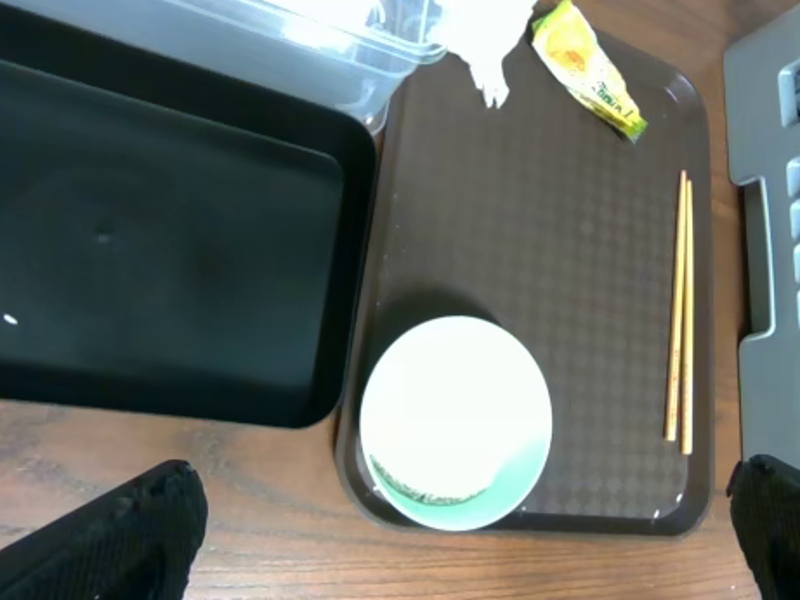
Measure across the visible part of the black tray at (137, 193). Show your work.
True size ≈ 18.9 cm
Opposite edges: (107, 407), (142, 53)
Size in pixels = √((142 − 107)² + (407 − 53)²) = 356 px
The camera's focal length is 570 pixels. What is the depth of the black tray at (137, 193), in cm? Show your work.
Distance from the camera = focal length × true size ÷ size in pixels = 570 × 18.9 ÷ 356 = 30.3 cm
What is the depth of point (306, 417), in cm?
32.5
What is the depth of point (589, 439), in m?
0.41
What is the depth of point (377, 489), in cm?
33.6
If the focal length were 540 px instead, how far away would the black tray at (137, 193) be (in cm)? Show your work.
Distance from the camera = focal length × true size ÷ size in pixels = 540 × 18.9 ÷ 356 = 28.7 cm
